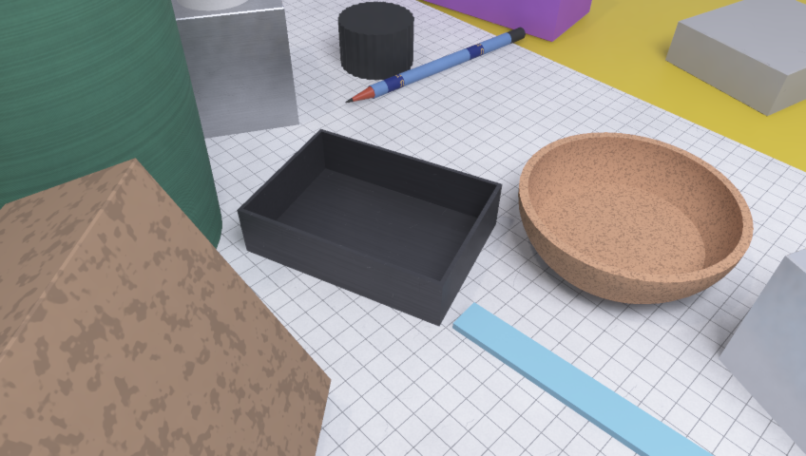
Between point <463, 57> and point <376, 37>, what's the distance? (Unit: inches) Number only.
2.4

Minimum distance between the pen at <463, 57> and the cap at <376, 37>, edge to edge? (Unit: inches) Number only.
0.2

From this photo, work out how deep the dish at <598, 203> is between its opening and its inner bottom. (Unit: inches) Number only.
0.8

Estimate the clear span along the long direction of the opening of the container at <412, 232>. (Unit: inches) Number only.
3.5

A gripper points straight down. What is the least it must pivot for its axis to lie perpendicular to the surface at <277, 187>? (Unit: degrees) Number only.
90

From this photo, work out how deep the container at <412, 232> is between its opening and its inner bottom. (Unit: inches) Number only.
0.9

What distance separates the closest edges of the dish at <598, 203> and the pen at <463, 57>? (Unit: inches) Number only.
4.6

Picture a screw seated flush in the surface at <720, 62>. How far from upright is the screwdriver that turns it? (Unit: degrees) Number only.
90

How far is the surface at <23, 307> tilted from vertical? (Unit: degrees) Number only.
66

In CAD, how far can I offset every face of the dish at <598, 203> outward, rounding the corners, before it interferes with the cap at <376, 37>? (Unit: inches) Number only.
5.1

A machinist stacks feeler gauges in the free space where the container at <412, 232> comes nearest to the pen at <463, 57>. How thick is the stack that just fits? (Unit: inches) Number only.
2.2

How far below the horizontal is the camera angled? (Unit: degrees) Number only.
44

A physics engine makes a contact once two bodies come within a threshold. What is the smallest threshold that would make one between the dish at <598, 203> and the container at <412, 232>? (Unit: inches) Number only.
0.3

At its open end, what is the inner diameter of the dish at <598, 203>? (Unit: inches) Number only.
3.4

